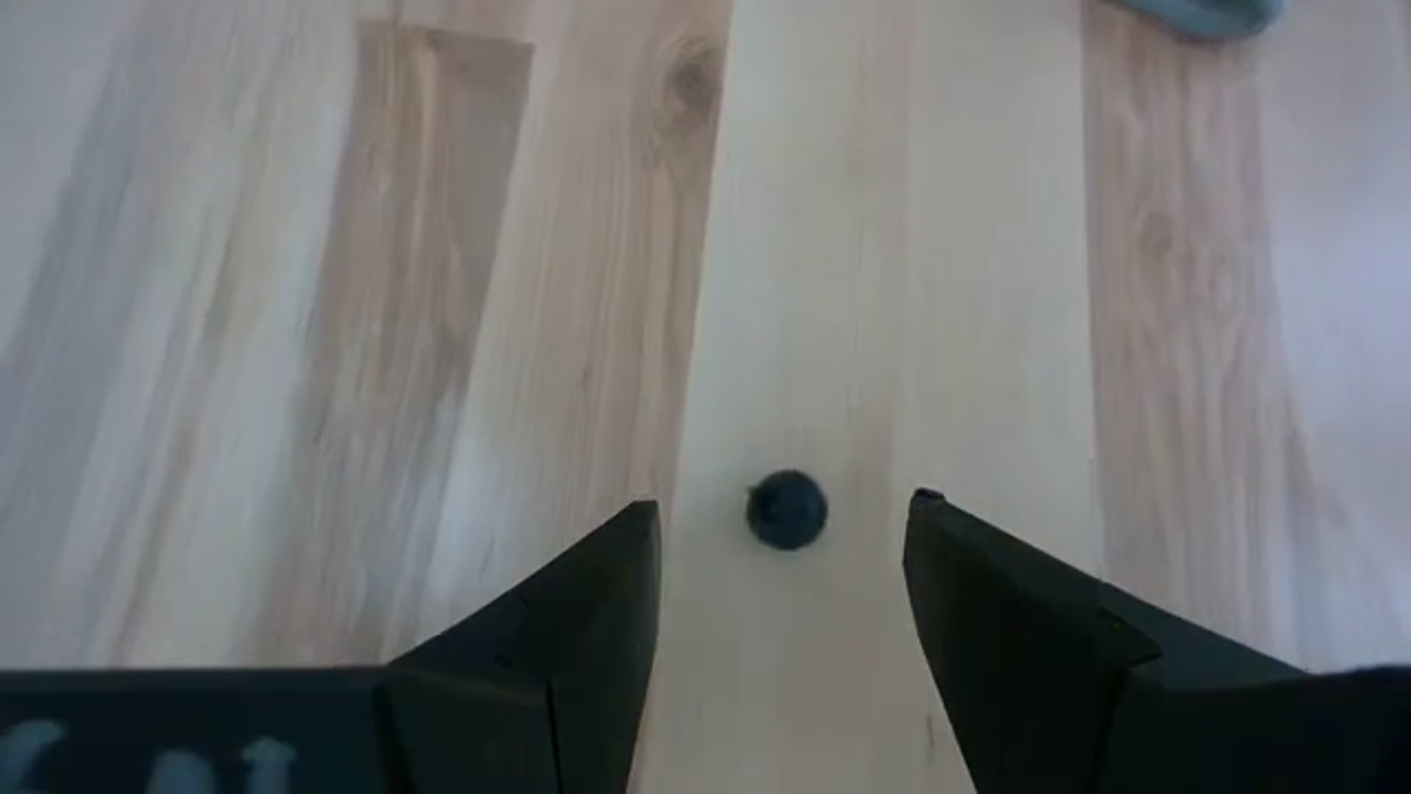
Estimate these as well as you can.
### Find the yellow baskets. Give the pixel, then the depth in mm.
I can't tell, because I don't see any yellow baskets.

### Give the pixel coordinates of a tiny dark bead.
x=785, y=512

